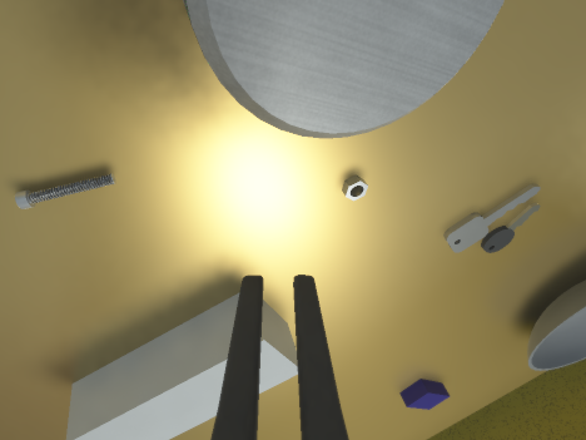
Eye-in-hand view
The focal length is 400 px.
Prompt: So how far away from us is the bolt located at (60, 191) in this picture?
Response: 0.137m.

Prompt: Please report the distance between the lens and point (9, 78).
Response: 0.114m.

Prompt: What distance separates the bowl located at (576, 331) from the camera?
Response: 0.375m.

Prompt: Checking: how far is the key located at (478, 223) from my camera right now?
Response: 0.223m.

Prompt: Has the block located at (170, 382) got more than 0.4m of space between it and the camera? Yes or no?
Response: No.

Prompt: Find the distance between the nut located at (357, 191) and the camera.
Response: 0.181m.

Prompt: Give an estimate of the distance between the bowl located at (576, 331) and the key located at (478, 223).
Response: 0.246m.

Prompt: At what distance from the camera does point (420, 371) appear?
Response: 0.357m.

